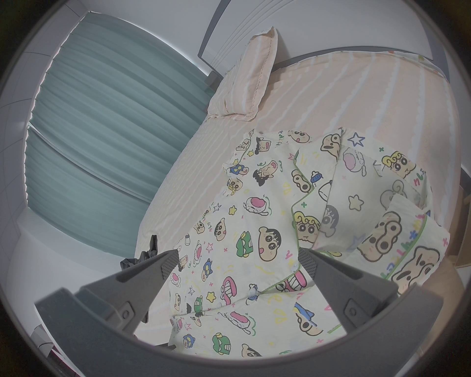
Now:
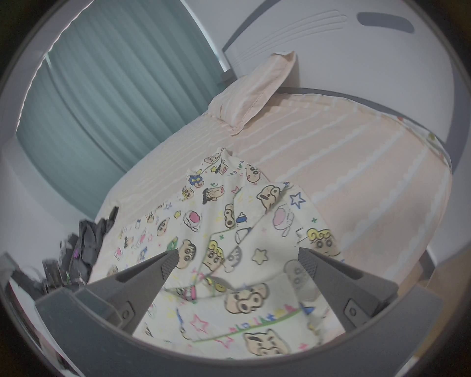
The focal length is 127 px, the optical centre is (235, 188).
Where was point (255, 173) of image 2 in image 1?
[302, 135]
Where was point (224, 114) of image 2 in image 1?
[231, 107]
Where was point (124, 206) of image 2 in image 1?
[162, 232]
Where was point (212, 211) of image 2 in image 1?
[275, 187]
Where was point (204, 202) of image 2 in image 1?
[261, 184]
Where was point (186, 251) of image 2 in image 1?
[267, 239]
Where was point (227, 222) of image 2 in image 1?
[302, 188]
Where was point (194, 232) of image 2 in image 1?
[265, 216]
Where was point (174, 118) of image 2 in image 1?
[178, 137]
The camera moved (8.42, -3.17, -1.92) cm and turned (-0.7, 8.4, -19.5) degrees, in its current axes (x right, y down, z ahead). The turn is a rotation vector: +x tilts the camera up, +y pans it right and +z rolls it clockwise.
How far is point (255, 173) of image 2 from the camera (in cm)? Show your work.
Same point in image 1: (302, 135)
Lens distortion: too large to triangulate
Depth: about 25.2 cm
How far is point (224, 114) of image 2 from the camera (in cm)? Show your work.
Same point in image 1: (231, 107)
Lens distortion: too large to triangulate
Depth: about 51.3 cm
